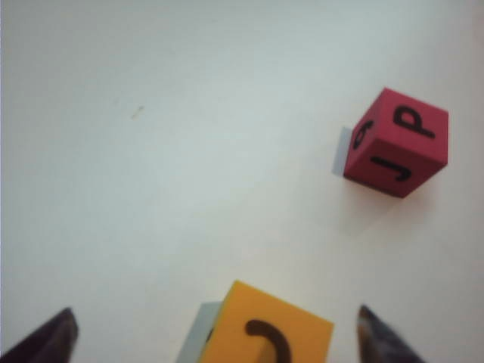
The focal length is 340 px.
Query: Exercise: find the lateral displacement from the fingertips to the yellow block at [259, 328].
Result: From here, 14 mm to the right.
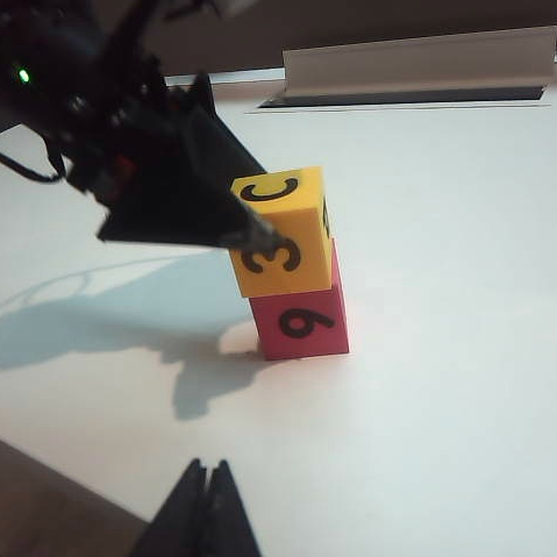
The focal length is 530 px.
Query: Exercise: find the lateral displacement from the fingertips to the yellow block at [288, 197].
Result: From here, 20 mm to the right.
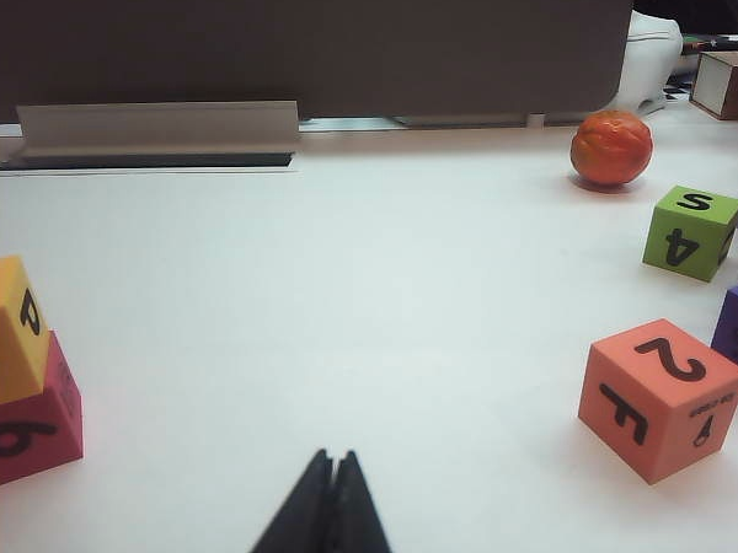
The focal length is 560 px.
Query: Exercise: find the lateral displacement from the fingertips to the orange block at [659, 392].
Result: From here, 128 mm to the right.
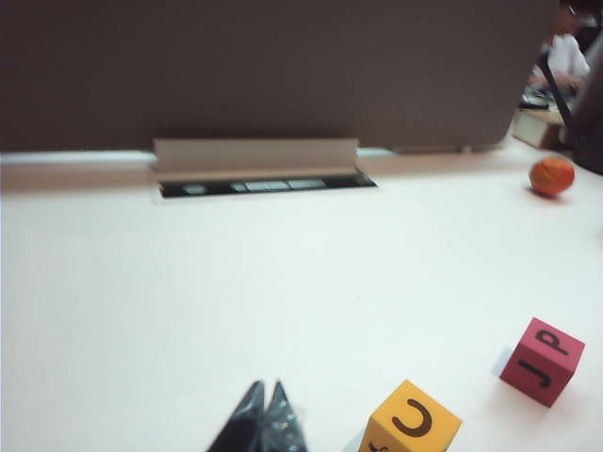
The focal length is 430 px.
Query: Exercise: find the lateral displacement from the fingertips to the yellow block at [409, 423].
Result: From here, 80 mm to the right.
